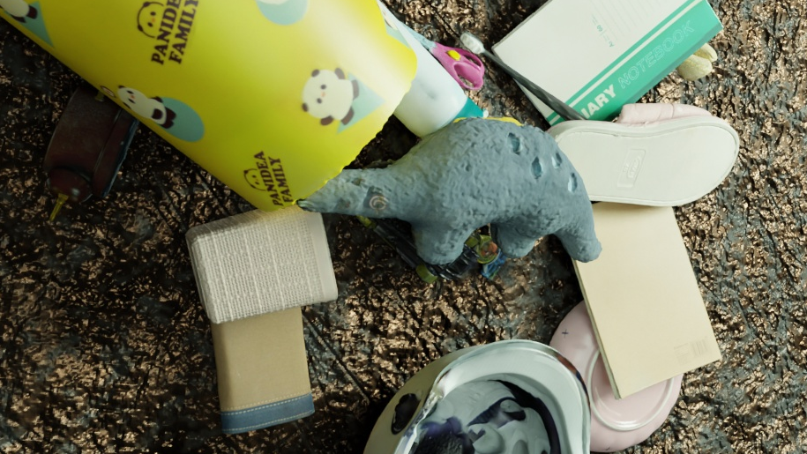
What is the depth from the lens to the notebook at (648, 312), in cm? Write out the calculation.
Edges: (603, 202), (662, 382)
Physical size across the view ≈ 21.2 cm
Size in the image = √((662 - 603)² + (382 - 202)²) = 189 px
Focal length ≈ 810 px
Depth = focal length × physical size / size in the image = 810 × 21.2 / 189 = 90.9 cm
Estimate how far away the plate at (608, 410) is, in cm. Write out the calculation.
Edges: (549, 342), (661, 424)
Physical size across the view ≈ 15.8 cm
Size in the image = √((661 - 549)² + (424 - 342)²) = 139 px
Depth = focal length × physical size / size in the image = 810 × 15.8 / 139 = 92.1 cm
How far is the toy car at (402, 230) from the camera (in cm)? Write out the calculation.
Edges: (371, 164), (472, 270)
Physical size across the view ≈ 14.4 cm
Size in the image = √((472 - 371)² + (270 - 164)²) = 146 px
Depth = focal length × physical size / size in the image = 810 × 14.4 / 146 = 79.9 cm
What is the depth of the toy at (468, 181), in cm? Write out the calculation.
Edges: (298, 204), (590, 200)
Physical size across the view ≈ 26.8 cm
Size in the image = √((590 - 298)² + (204 - 200)²) = 292 px
Depth = focal length × physical size / size in the image = 810 × 26.8 / 292 = 74.3 cm
